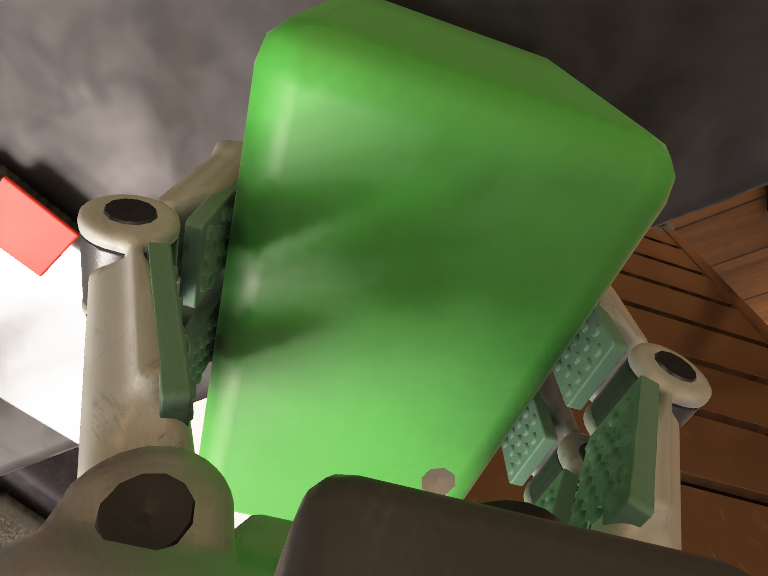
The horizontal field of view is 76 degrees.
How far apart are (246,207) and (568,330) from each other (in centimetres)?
7.0

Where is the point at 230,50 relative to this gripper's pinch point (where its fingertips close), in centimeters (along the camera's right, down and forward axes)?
(-5.4, -8.3, 3.2)

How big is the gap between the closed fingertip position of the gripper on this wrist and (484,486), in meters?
0.191

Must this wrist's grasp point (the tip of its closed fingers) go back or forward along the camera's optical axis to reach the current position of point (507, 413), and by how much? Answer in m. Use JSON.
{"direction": "back", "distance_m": 0.019}

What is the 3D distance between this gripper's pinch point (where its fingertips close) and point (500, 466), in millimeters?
203

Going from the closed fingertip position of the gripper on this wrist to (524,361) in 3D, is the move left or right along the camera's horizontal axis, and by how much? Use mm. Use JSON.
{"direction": "right", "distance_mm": 29}

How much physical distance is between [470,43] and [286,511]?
13.7 centimetres

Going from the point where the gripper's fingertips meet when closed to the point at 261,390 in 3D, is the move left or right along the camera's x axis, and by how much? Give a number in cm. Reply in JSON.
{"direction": "left", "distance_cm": 3.1}

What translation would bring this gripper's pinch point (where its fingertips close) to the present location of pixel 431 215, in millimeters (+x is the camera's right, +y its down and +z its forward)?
(7, -15, -47)

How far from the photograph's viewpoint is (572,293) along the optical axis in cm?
9.7

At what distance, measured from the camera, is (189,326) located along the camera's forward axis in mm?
110

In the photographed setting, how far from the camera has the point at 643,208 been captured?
0.285 ft

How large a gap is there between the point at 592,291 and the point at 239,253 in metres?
0.071

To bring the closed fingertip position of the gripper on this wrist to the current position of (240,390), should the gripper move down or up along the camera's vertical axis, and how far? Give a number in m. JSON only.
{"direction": "down", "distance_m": 0.023}

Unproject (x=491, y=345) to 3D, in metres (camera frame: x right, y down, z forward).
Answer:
(0.023, 0.012, 0.105)

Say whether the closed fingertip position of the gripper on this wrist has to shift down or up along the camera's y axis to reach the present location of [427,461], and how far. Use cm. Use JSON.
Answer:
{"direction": "down", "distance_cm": 4.4}

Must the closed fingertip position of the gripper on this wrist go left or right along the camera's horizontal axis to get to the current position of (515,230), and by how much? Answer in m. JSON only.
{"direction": "right", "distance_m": 0.023}

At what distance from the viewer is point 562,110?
84 mm

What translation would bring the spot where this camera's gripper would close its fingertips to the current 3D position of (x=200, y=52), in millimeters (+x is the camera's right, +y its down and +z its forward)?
(-65, -83, 33)

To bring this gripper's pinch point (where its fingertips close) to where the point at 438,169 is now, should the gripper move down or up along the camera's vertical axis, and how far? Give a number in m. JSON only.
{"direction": "up", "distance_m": 0.022}
